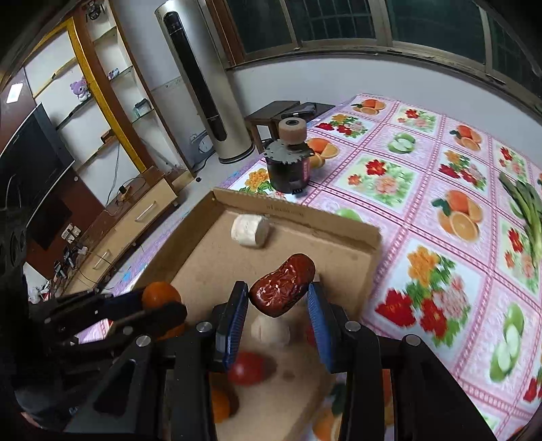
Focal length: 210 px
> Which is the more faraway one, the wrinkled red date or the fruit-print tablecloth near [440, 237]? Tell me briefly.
The fruit-print tablecloth, I'd say.
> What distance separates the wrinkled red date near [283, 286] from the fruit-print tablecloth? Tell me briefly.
About 19 centimeters, straight-line.
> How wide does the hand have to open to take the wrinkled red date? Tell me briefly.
Best guess: 2 centimeters.
